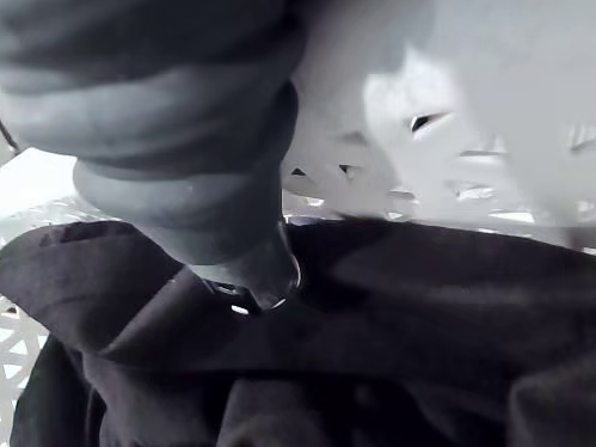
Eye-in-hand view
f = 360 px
Camera distance of the basket near <540, 42>? Round it. -> I'd estimate 5 centimetres.
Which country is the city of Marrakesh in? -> Marrakesh is in Morocco.
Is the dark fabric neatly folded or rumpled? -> Rumpled
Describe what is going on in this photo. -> A grey, ridged gripper reaches down from the upper left and touches a piece of dark cloth. The cloth lies in front of a white surface with cut-out holes, which looks like the inside of a plastic basket.
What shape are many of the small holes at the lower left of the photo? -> Roughly triangular
Find the depth of point <106, 253>. Round it. -> It's 12 centimetres away.
